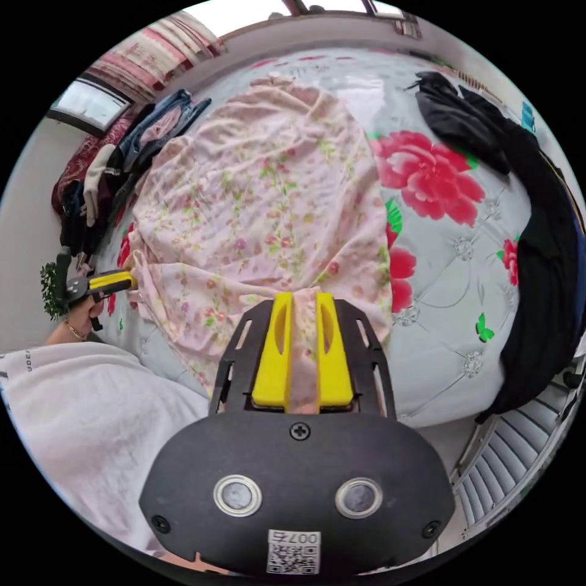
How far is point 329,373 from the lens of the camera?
6.8 centimetres

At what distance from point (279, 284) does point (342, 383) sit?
0.500ft

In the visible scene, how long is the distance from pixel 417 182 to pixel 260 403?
0.284m

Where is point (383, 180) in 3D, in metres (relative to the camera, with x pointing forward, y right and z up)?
(0.176, 0.117, 0.155)

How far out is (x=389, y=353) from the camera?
16.0 cm

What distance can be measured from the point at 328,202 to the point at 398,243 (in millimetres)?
98

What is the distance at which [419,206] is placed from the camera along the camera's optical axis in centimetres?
16.1

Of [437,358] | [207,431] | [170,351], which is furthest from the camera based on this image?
[170,351]

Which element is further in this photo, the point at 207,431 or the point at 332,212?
the point at 332,212

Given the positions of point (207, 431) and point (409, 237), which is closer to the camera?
point (207, 431)

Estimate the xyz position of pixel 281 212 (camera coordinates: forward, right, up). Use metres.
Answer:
(0.213, -0.017, 0.117)

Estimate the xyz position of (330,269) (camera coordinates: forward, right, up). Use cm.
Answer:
(18.1, 3.9, 3.2)

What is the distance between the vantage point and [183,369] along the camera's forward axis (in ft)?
0.806

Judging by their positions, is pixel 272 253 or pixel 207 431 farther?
pixel 272 253

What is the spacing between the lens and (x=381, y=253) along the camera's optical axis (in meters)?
0.168

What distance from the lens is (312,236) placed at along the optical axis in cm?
19.7

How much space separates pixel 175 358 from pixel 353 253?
0.325 meters

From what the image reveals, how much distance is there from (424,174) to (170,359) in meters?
0.505

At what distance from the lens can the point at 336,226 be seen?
0.182m

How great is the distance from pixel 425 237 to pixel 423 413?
0.207 meters

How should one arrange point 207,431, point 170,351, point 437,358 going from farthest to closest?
point 170,351, point 437,358, point 207,431

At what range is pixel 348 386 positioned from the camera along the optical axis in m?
0.063

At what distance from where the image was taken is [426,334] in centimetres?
14.9
